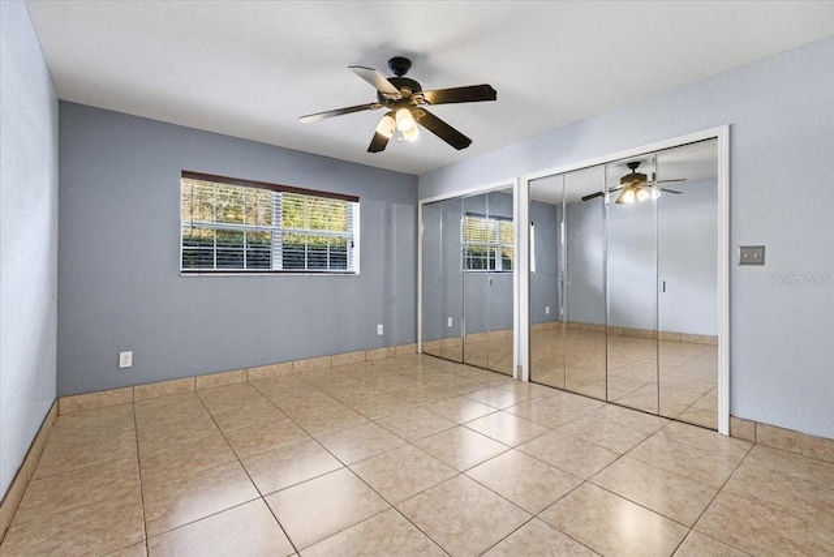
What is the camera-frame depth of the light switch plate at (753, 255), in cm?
253.6
